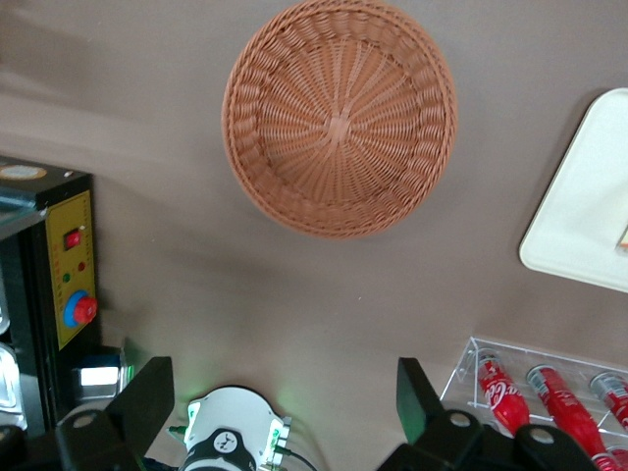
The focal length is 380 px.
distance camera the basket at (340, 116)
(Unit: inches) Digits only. 20.1
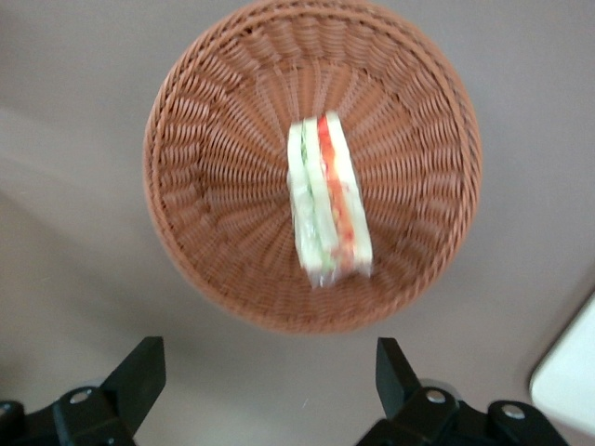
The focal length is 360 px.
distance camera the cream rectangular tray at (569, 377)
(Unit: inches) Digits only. 15.2
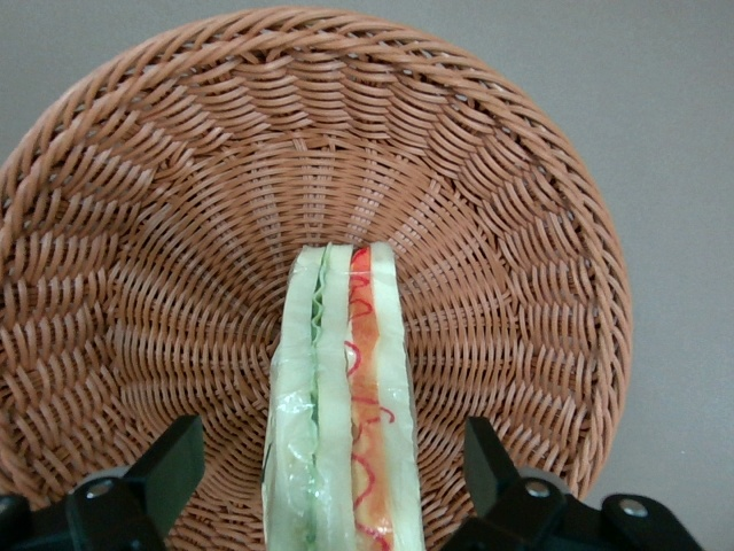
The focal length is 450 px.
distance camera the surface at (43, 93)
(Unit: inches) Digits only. 8.7
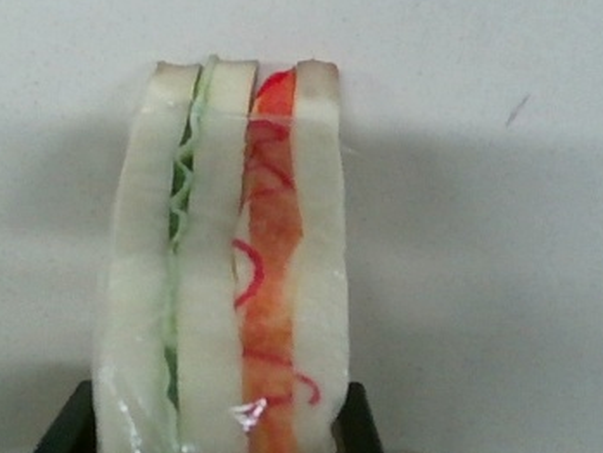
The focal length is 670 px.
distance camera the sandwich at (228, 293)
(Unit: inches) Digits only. 5.3
